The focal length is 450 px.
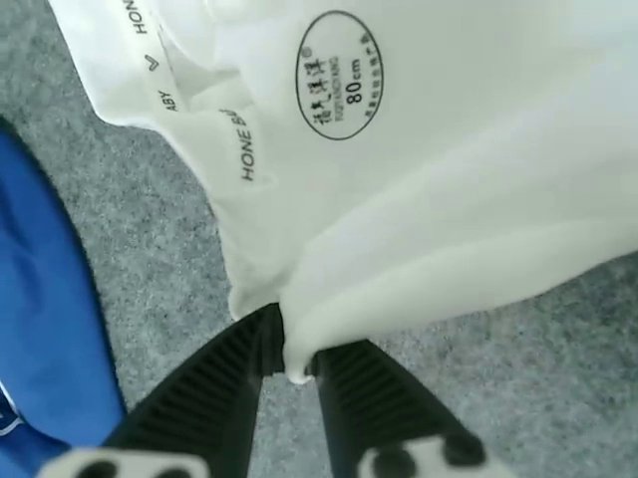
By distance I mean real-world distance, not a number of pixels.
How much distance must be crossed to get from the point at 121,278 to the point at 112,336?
0.093ft

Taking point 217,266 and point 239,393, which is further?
point 217,266

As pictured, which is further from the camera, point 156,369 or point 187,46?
point 156,369

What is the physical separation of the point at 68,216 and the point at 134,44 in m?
0.079

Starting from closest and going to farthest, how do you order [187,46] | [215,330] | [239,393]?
1. [239,393]
2. [187,46]
3. [215,330]

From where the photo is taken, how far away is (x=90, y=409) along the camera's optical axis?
0.198 m

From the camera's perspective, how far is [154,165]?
172mm

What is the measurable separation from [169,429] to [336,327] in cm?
5.0

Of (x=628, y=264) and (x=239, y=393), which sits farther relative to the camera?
(x=628, y=264)

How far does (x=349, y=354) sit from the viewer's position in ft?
0.369

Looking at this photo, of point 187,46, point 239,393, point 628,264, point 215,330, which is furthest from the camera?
point 215,330

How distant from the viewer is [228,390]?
97 mm

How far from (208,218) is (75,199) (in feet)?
0.181

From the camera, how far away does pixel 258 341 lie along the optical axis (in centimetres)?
11.5

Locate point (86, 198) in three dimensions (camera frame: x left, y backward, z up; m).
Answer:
(0.092, -0.180, 0.017)

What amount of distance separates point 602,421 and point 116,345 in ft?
0.673

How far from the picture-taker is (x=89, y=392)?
197mm

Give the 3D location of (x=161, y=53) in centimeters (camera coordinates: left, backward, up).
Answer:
(4.8, -14.1, 5.8)

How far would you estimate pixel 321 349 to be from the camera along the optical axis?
118 mm

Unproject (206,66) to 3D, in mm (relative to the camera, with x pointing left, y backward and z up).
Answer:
(34, -140, 54)

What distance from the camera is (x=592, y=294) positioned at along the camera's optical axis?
16.7 centimetres

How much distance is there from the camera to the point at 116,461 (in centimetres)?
7.2

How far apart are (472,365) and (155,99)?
5.99 inches
